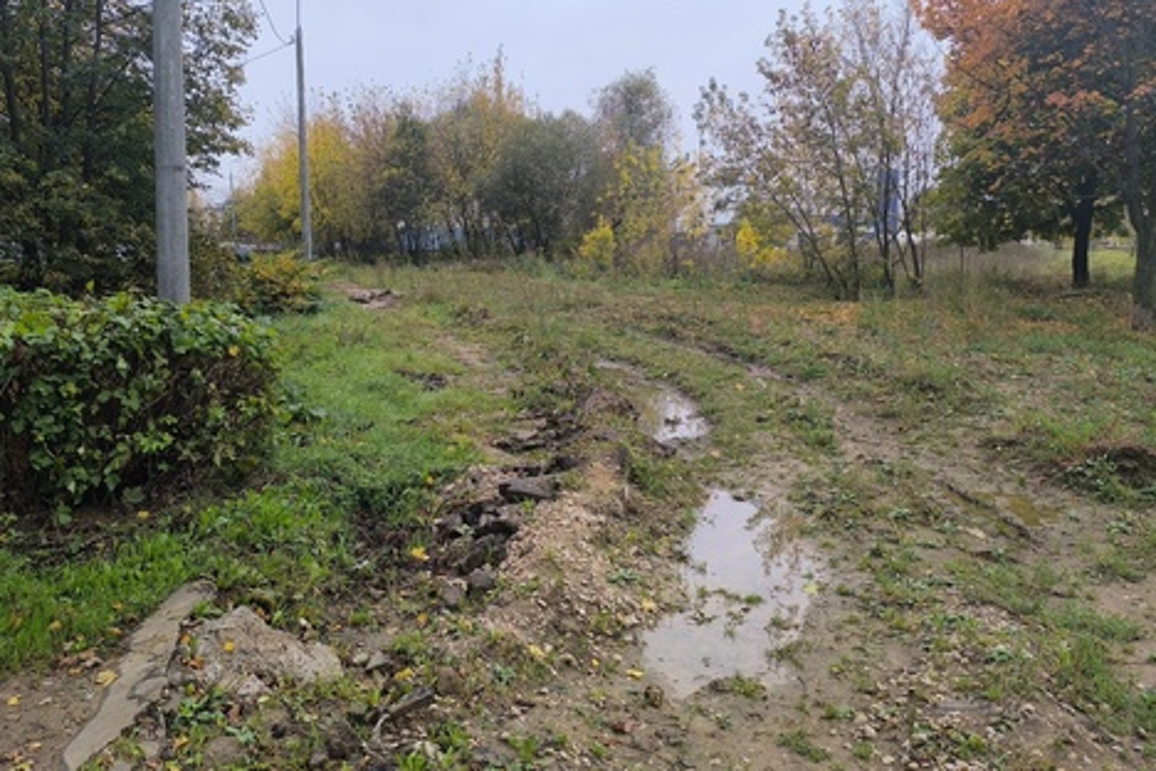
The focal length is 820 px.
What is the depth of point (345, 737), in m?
3.221
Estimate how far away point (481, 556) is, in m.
5.031
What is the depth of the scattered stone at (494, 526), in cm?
537.1
